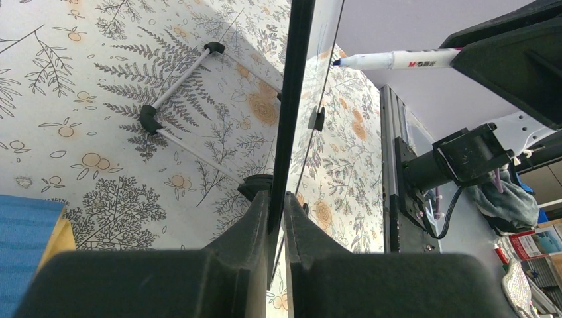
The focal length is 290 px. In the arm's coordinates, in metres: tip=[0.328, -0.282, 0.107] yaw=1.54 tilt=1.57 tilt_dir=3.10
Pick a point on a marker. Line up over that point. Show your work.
Marker: pixel (428, 59)
Going straight down, the gripper lands at: (197, 253)
Gap right in the picture: about 0.036 m
Gap up in the picture: about 0.060 m
Picture right, in the arm's axes = (cos(yaw), sin(yaw)) = (cos(1.54), sin(1.54)) = (0.031, 1.000)
Picture up, in the arm's axes = (-sin(yaw), cos(yaw)) = (-1.000, 0.031)
Move = gap right * picture right + gap up * picture up = 0.036 * (0.031, 1.000) + 0.060 * (-1.000, 0.031) = (-0.059, 0.038) m
Target = tip + move = (0.328, -0.282) + (-0.059, 0.038) = (0.269, -0.244) m
Length of the move = sqrt((-0.059)^2 + 0.038^2) = 0.070 m
Lined up to begin with (within 0.02 m)? 0.070 >= 0.02, so no
